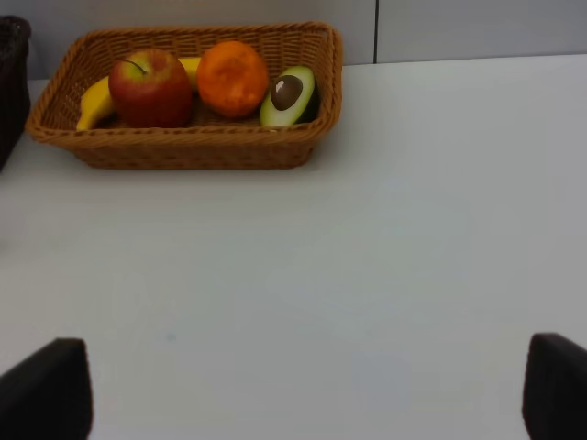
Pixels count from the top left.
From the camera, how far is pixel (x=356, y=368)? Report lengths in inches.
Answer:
approx. 15.8 in
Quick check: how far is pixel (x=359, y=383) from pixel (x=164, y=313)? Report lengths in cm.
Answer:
approx. 16.5 cm
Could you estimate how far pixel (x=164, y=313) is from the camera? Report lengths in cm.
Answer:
approx. 44.7 cm
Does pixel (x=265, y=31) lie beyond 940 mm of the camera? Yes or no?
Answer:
no
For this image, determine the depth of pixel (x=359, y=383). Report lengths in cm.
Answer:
approx. 39.5 cm
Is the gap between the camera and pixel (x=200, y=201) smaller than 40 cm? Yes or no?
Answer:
no
